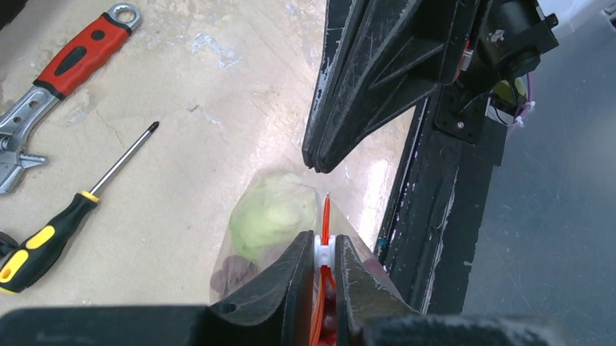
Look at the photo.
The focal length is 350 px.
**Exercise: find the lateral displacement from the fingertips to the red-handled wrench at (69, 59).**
Approximately 27.9 cm to the left.

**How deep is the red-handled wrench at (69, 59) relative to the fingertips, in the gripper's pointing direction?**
Around 25.3 cm forward.

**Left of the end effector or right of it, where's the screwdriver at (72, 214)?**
I'm going with left.

